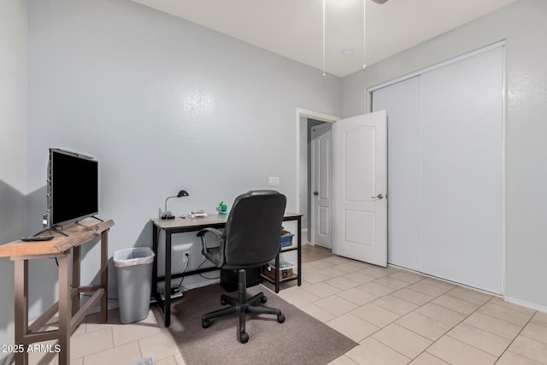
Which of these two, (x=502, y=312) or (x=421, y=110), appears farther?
(x=421, y=110)

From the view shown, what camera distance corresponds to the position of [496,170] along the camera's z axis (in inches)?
104

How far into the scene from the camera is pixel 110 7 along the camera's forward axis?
235 centimetres

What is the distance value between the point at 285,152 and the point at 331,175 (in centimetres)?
129

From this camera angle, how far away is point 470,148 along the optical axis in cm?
283

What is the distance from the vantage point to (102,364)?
1570mm

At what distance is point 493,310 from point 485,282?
47 cm

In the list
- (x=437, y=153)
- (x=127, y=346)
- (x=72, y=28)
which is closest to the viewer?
(x=127, y=346)

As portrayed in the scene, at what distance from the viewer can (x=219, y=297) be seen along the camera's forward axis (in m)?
2.54

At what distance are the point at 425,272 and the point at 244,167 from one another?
2.64 meters

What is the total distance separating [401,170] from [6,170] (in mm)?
3952

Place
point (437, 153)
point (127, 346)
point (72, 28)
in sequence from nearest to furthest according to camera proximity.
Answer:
point (127, 346)
point (72, 28)
point (437, 153)

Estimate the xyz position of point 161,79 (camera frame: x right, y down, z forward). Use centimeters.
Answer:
(-114, -106, 259)

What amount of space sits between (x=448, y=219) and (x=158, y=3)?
12.8ft

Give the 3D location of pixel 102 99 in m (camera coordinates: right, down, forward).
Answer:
(-1.55, -0.75, 2.30)

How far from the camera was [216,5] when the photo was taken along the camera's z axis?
8.23ft

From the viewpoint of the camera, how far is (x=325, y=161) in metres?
4.58

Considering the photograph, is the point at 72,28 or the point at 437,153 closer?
the point at 72,28

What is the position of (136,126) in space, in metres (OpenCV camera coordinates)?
(-1.33, -0.54, 2.45)

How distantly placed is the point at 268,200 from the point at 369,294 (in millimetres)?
1646

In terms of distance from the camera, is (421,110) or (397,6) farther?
(421,110)

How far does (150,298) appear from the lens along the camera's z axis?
8.00 ft

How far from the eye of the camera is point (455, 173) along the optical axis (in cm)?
295
